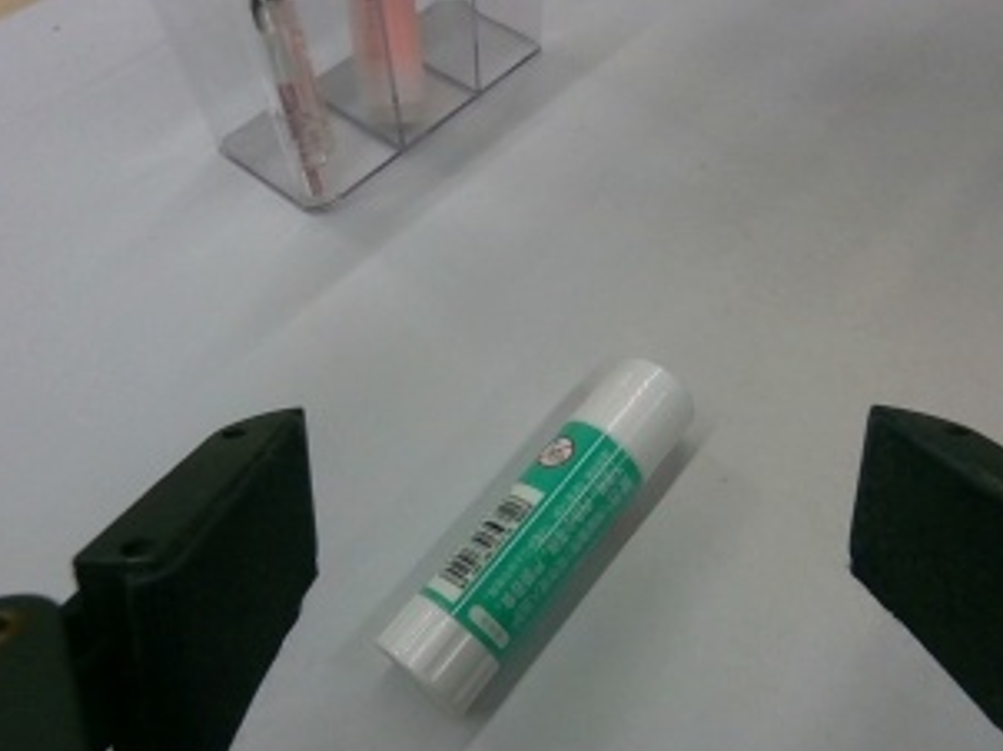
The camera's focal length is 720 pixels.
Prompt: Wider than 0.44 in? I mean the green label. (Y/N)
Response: Y

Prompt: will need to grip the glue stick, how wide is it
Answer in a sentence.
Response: I'd estimate 0.9 in.

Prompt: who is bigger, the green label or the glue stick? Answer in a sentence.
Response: bigger is the glue stick

